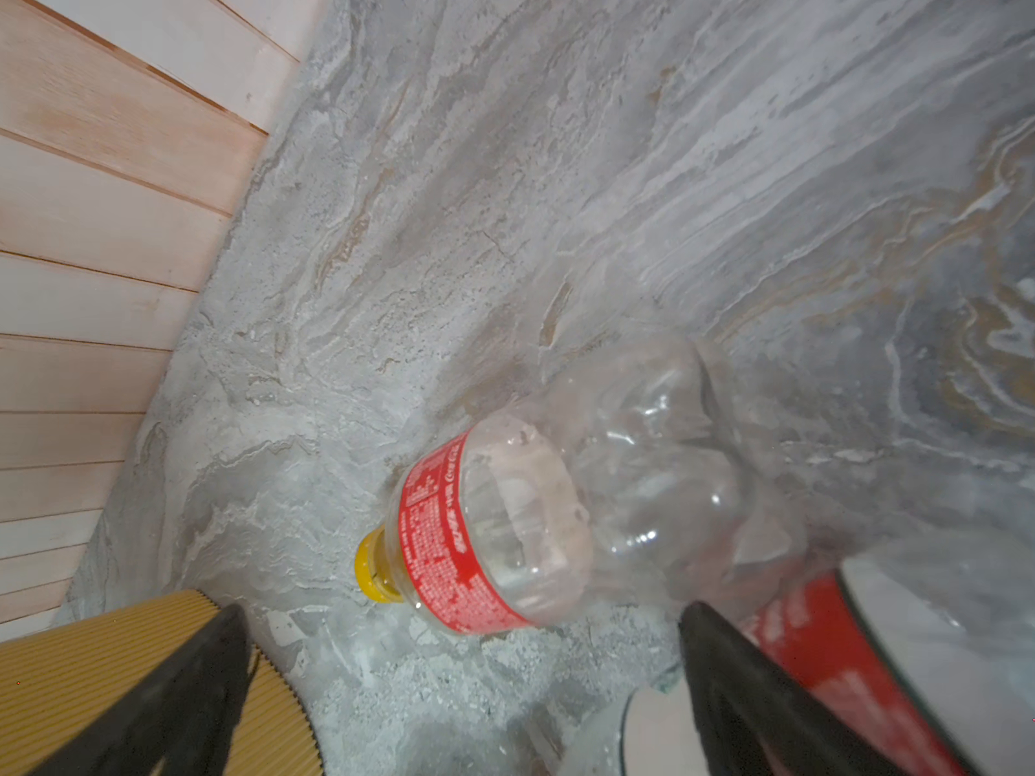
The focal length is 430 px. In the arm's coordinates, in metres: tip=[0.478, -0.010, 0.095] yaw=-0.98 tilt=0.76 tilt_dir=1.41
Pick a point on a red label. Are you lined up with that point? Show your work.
Red label: at (452, 586)
Spot straight below the gripper: (530, 585)
Error right in the image: about -0.024 m
Error up in the image: about -0.005 m
Image right, in the arm's axes = (cos(yaw), sin(yaw)) = (cos(-0.98), sin(-0.98)) = (0.557, -0.830)
Image up, in the arm's axes = (-sin(yaw), cos(yaw)) = (0.830, 0.557)
Move = error right * image right + error up * image up = -0.024 * (0.557, -0.830) + (-0.005) * (0.830, 0.557) = (-0.018, 0.017) m
Goal = tip + move = (0.478, -0.010) + (-0.018, 0.017) = (0.460, 0.007) m
Length of the move = sqrt((-0.018)^2 + 0.017^2) = 0.025 m
Lined up (within 0.02 m)? 0.025 >= 0.02, so no
